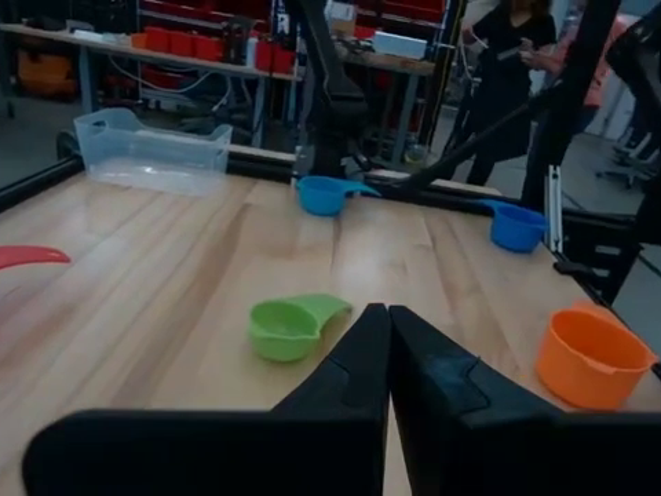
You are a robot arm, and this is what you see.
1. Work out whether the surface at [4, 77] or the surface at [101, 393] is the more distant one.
The surface at [4, 77]
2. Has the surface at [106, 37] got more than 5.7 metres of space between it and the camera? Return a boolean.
False
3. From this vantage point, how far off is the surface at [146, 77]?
3.74 metres
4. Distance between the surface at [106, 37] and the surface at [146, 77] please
0.75 metres
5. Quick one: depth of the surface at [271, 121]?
3.68 metres
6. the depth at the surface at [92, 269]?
0.45 metres
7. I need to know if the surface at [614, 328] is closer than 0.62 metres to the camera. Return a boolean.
True
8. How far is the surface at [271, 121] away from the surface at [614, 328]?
3.54 metres
